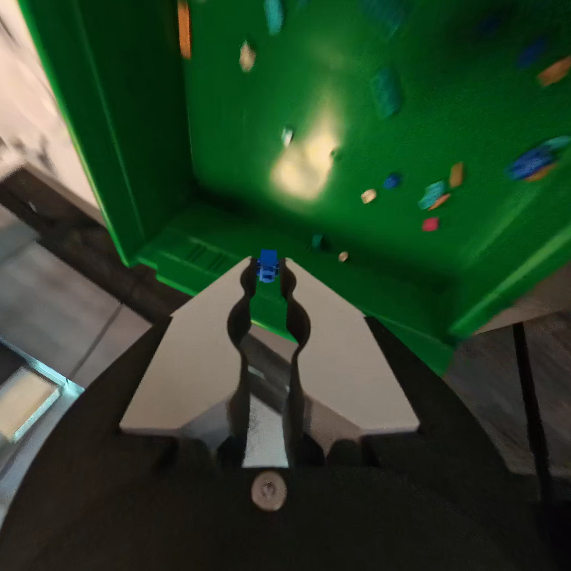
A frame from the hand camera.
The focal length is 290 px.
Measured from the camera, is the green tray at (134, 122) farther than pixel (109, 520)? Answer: Yes
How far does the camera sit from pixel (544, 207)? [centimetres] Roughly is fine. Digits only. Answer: 18
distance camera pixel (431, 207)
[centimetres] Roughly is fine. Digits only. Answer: 22
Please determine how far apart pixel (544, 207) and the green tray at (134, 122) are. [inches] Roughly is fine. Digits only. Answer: 11
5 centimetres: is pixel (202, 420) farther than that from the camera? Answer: Yes
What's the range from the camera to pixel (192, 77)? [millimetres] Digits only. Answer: 224
